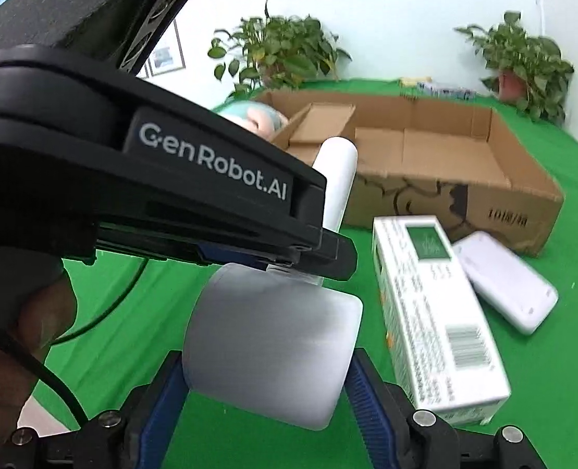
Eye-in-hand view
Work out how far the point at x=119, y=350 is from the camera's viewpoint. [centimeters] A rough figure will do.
Approx. 23 centimeters.
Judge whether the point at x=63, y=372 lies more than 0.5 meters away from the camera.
No.
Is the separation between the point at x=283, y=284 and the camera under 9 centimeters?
No.
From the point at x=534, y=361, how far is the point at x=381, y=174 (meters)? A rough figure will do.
Approx. 0.20 meters.
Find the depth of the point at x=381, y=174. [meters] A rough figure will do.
Approx. 0.28 meters.
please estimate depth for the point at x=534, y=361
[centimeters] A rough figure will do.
Approx. 17 centimeters.
